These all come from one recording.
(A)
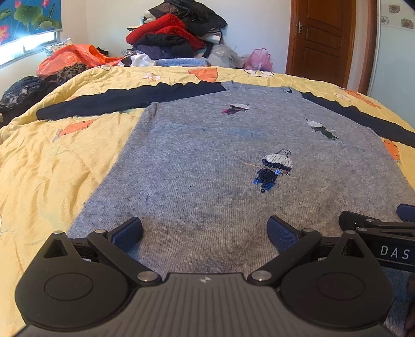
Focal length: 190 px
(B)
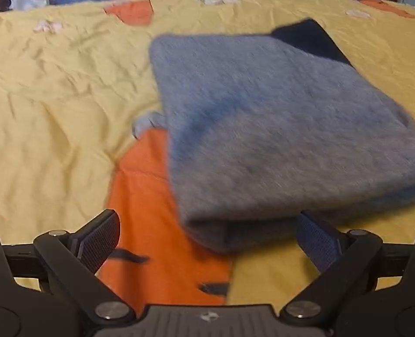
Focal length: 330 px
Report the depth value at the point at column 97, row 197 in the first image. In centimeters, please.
Estimated at 15.9 centimetres.
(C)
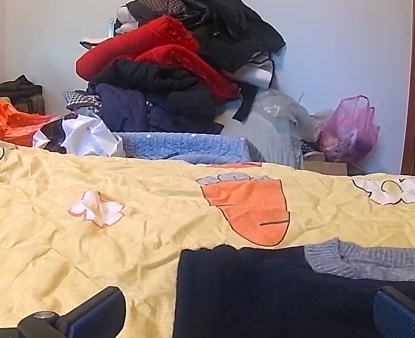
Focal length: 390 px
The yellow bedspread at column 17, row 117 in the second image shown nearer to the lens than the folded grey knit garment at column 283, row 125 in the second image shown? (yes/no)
No
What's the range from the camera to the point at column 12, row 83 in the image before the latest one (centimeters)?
Maybe 32.2 centimetres.
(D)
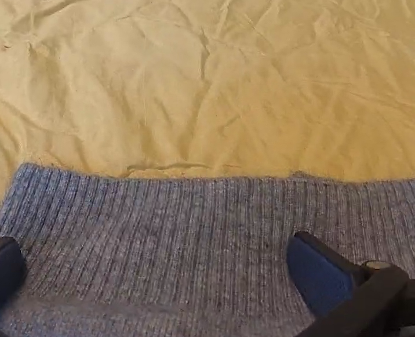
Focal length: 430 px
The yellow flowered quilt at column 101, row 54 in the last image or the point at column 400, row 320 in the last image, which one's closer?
Looks like the point at column 400, row 320 in the last image.
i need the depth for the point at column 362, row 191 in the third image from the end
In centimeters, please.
The camera is 17.0 centimetres from the point at column 362, row 191 in the third image from the end.
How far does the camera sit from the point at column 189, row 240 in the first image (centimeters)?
The depth is 13.1 centimetres.
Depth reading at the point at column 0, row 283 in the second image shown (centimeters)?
Roughly 6.3 centimetres.
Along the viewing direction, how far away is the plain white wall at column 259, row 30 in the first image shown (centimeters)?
Approximately 170.6 centimetres.
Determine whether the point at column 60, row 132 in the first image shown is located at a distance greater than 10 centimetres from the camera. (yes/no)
Yes
